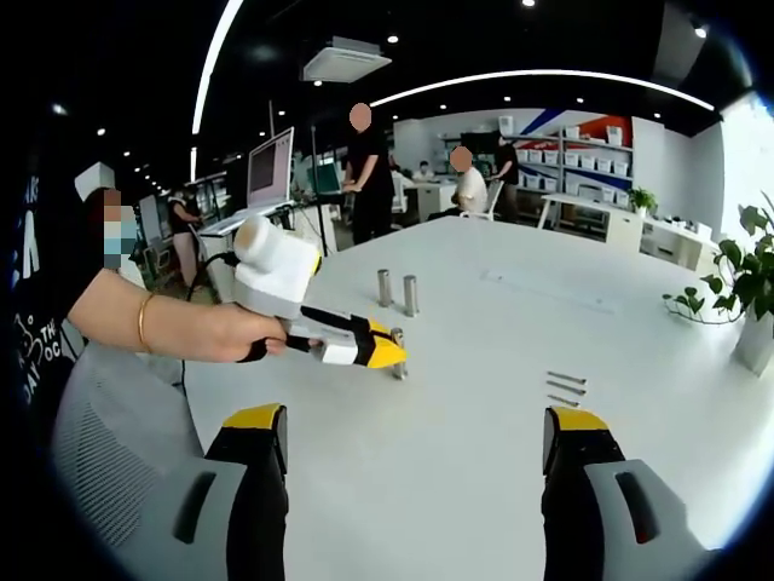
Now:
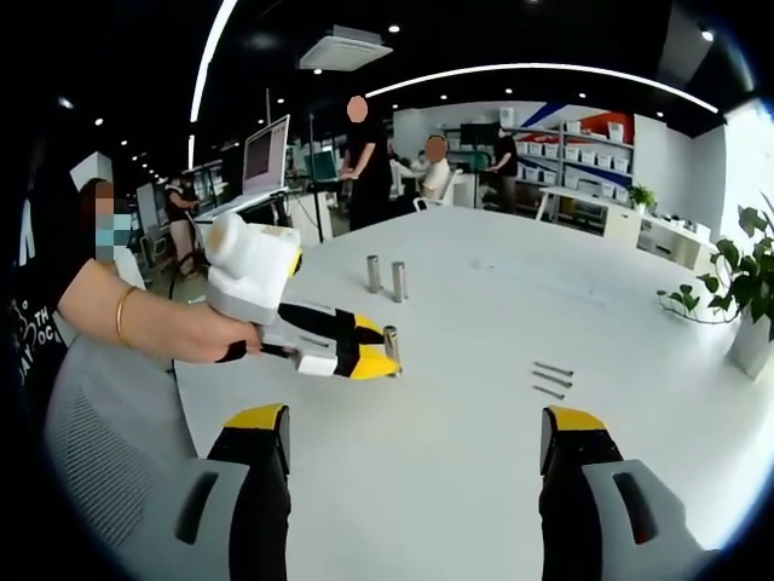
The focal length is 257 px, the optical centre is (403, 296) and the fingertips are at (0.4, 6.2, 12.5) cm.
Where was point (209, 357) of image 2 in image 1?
[232, 357]
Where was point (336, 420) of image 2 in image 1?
[346, 425]
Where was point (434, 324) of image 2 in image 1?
[446, 336]
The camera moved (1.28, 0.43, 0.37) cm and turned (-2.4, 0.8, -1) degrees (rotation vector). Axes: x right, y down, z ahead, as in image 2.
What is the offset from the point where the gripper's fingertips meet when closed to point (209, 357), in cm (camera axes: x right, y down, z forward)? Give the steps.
In image 1: (232, 357)
Lens distortion: too large to triangulate
Estimated depth ≈ 16.7 cm
Right of the camera ≈ -16.4 cm
Down from the camera ≈ 5.2 cm
From the fingertips = (right, down, depth) - fingertips = (-16.4, 5.2, 16.7) - (0.4, 6.2, 12.5) = (-16.8, -1.0, 4.2) cm
Between the fingers? no
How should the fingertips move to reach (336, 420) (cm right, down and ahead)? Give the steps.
In image 1: (346, 425)
Lens distortion: too large to triangulate
Estimated depth ≈ 22.5 cm
Right of the camera ≈ -6.5 cm
Down from the camera ≈ 12.2 cm
From the fingertips = (right, down, depth) - fingertips = (-6.5, 12.2, 22.5) - (0.4, 6.2, 12.5) = (-6.9, 6.0, 10.0) cm
Between the fingers? no
